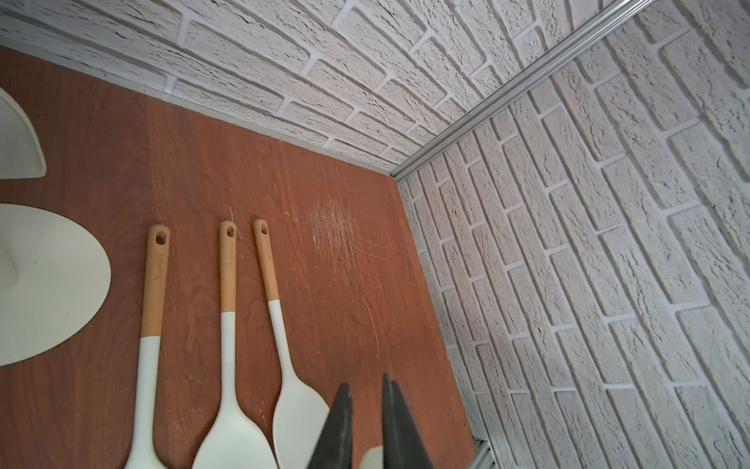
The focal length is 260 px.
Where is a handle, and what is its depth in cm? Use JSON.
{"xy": [160, 235], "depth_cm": 31.0}
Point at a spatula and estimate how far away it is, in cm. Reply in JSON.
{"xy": [300, 412], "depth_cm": 34.4}
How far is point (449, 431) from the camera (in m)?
0.56
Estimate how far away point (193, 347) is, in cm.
30.0
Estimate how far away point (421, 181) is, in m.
0.79
